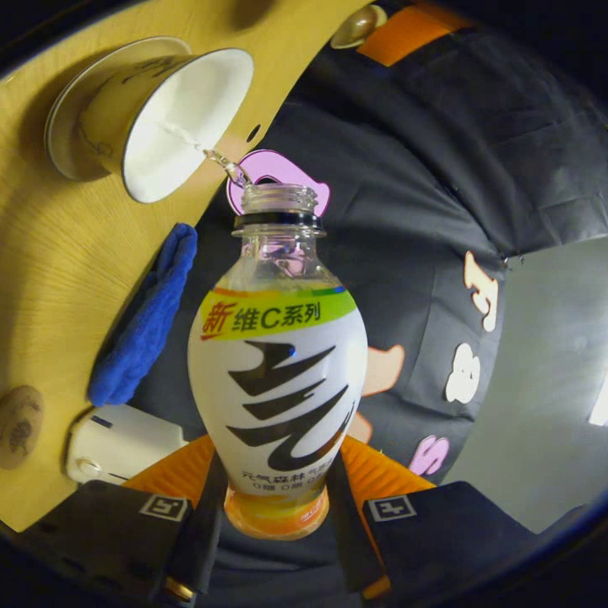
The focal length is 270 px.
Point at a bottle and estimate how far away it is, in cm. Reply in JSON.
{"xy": [276, 340], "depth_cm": 7.3}
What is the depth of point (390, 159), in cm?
76.7
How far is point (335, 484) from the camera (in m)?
0.082
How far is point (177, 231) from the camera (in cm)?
43.5
